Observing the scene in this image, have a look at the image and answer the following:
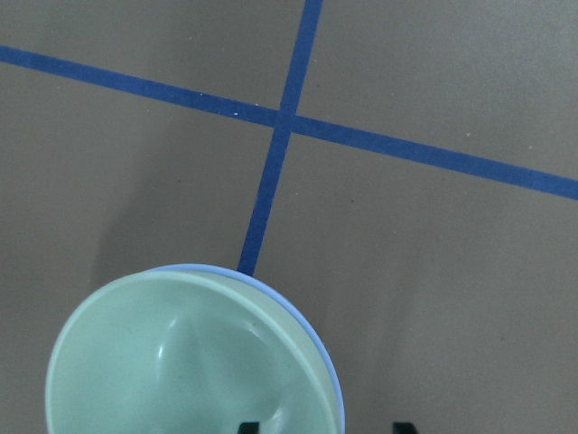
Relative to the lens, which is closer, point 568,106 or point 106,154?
point 568,106

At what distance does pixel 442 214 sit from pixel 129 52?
203mm

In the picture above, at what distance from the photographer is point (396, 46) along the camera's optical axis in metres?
0.227

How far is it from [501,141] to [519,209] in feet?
0.122

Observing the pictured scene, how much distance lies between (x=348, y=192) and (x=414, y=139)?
0.046 m

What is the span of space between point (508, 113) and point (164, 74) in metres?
0.193

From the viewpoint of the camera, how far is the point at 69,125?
0.252 meters

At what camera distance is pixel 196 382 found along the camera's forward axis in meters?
0.228

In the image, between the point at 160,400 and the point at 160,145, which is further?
the point at 160,145

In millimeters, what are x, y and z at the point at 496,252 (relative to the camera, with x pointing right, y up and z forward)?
(110, -20, 221)

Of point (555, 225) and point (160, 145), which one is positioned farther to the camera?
point (160, 145)

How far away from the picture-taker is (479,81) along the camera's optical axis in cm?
22.2

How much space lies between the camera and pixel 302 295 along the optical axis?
234mm

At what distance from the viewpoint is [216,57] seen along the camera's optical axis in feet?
0.787

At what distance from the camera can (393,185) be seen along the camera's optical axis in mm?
228

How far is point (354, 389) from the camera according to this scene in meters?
0.230

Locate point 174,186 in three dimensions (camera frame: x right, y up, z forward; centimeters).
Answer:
(-6.7, 1.7, 24.3)

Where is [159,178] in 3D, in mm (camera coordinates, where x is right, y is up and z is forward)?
(-76, 22, 244)

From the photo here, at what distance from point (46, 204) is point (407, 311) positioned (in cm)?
22.2

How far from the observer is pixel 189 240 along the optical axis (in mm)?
242

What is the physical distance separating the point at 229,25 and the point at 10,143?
6.05 inches
